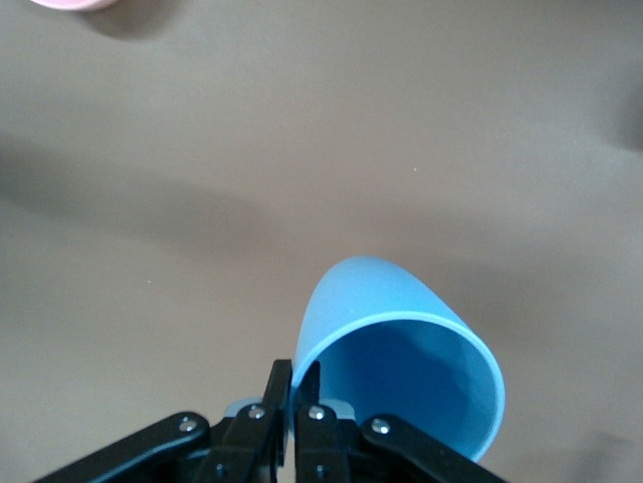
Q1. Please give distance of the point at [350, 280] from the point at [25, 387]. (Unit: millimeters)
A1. 575 millimeters

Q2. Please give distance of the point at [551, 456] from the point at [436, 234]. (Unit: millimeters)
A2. 361 millimeters

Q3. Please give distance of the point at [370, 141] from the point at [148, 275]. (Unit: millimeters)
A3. 304 millimeters

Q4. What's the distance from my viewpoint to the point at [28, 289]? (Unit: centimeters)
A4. 48.2 centimeters

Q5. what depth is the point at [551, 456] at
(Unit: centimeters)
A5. 52.3 centimeters

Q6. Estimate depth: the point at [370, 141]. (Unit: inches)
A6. 16.0 inches

